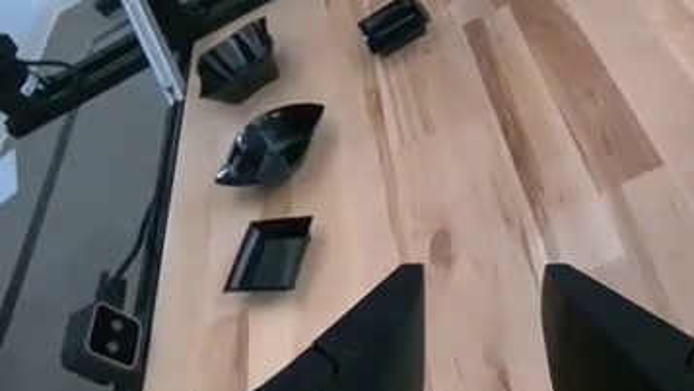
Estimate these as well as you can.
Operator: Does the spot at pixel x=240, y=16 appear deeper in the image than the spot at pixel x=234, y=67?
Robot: Yes.
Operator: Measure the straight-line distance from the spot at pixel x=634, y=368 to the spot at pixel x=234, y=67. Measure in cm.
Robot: Approximately 63.1 centimetres.
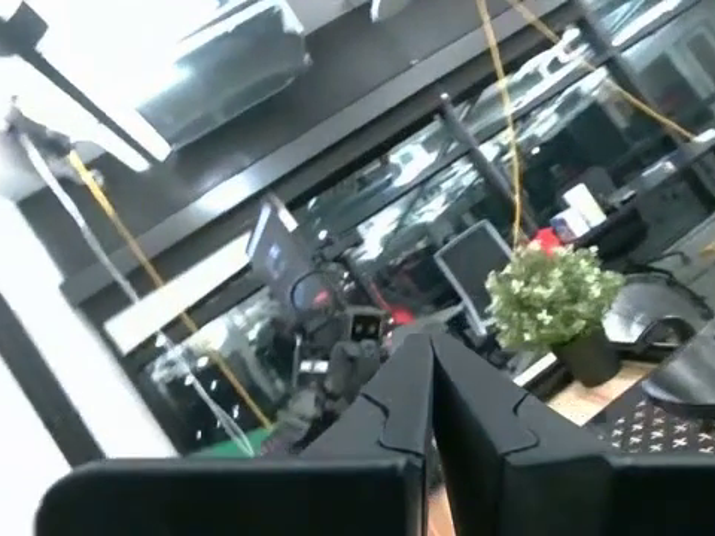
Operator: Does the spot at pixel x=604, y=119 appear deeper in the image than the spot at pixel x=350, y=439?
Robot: Yes.
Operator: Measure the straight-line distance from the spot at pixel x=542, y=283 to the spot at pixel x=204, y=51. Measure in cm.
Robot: Approximately 273.3 centimetres.
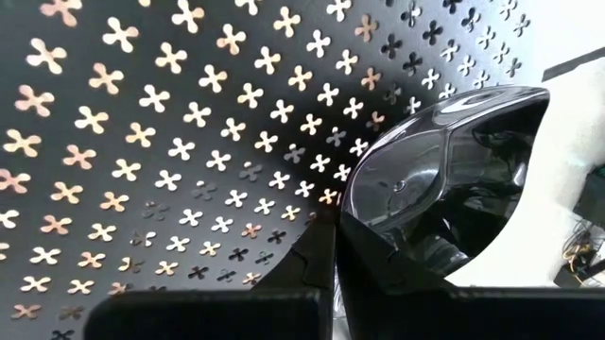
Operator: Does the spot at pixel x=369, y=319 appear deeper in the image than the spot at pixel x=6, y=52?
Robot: No.
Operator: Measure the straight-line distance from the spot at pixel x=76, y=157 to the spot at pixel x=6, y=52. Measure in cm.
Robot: Approximately 4.5 centimetres.
